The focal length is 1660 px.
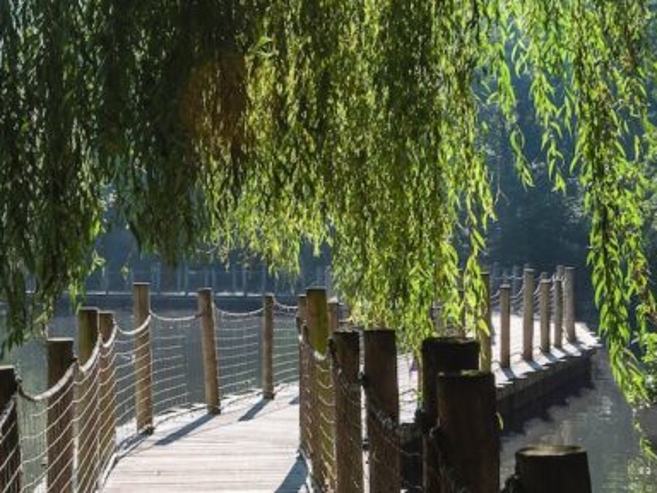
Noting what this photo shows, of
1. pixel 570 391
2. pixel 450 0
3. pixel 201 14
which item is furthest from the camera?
pixel 570 391

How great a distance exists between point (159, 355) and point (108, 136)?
84.5 feet

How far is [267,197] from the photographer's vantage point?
4.46 m

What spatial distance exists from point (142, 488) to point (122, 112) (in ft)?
15.8

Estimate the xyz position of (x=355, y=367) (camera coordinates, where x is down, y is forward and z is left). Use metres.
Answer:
(0.45, 6.27, -0.10)

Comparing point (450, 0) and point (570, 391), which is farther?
point (570, 391)

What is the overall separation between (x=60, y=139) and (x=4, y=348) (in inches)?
21.0

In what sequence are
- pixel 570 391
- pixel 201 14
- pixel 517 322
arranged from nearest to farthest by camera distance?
pixel 201 14
pixel 570 391
pixel 517 322

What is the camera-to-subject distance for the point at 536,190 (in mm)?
40665

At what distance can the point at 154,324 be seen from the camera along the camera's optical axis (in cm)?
4038

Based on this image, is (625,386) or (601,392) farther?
(601,392)

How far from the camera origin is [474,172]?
15.8ft

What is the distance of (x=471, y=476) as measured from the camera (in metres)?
3.39

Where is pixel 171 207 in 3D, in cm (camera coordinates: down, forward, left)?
(-9, 380, 36)

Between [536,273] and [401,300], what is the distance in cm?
3550

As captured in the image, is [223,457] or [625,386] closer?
[625,386]

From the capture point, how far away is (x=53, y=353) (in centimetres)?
729

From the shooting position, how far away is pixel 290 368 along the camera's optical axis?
24656 mm

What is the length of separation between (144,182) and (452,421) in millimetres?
1033

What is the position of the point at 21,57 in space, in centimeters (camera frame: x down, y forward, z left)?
(-43, 370, 69)

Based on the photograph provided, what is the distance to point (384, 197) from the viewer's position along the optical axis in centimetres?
450

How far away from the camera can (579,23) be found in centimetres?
443

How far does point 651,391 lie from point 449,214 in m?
12.8
